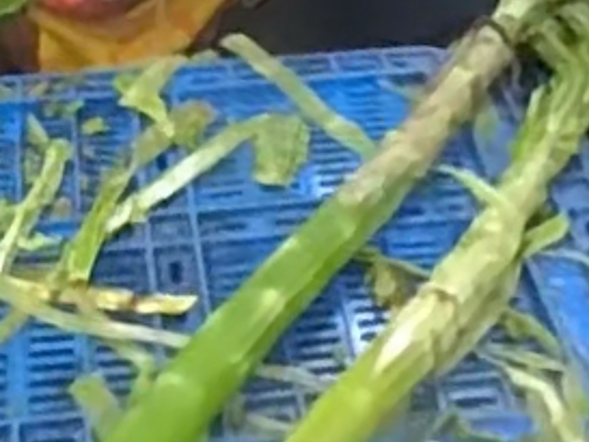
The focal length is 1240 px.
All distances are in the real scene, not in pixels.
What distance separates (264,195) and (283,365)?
153 mm

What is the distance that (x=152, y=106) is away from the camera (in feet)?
2.826

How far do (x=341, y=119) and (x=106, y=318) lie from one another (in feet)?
0.784

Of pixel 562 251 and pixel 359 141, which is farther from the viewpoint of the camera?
pixel 359 141

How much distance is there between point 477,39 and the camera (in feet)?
2.890

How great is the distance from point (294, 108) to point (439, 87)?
0.103 m

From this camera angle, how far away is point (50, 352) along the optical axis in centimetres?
70.0

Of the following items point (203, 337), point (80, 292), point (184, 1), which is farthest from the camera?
point (184, 1)

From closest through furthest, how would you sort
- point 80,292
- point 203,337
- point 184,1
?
point 203,337, point 80,292, point 184,1

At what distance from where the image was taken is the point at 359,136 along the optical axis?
847 millimetres

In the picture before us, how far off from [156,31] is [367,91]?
282 mm

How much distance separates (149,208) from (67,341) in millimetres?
114

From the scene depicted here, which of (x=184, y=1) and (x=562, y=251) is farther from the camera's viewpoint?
(x=184, y=1)

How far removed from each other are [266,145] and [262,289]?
18.5cm

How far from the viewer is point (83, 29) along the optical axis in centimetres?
114.8

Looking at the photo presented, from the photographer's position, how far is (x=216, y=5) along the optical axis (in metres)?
1.101

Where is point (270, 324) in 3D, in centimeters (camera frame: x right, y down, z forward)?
(-1.3, 5.6, 66.5)

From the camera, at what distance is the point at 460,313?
67.8 centimetres

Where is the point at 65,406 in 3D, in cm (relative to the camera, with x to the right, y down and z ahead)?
(-12.4, 10.0, 66.6)

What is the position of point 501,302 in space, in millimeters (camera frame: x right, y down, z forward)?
(119, 47, 718)

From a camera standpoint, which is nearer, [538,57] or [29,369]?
[29,369]

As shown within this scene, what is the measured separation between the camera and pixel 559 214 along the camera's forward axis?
783 millimetres

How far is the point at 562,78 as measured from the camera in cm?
84.3
